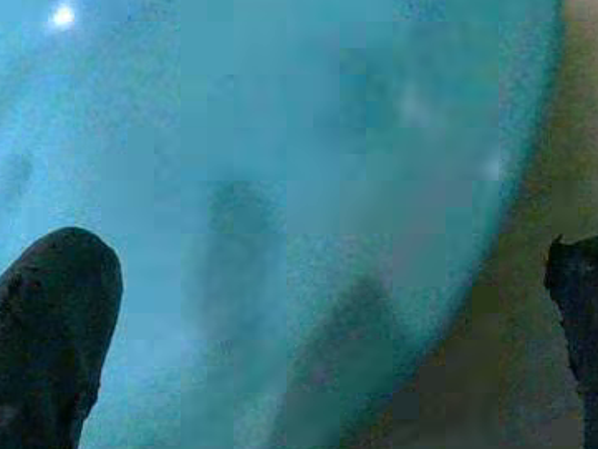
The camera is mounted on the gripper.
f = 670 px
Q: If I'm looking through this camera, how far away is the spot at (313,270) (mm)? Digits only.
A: 133
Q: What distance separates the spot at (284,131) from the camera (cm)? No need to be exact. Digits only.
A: 16
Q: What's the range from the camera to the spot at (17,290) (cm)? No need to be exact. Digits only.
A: 8
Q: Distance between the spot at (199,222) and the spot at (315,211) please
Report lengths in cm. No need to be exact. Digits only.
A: 3
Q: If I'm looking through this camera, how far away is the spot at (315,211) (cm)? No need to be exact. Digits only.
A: 14
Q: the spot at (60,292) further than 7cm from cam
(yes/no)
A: yes
